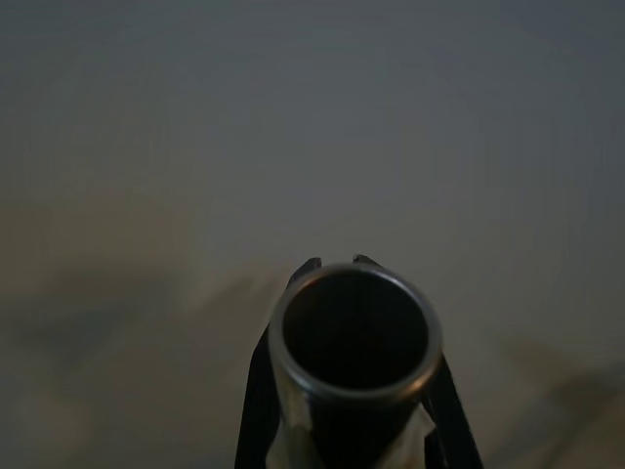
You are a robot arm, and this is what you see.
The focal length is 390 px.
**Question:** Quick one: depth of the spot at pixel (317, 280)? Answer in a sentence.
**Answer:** Along the camera's viewing axis, the spot at pixel (317, 280) is 2.7in out.

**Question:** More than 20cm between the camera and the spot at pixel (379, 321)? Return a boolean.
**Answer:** false

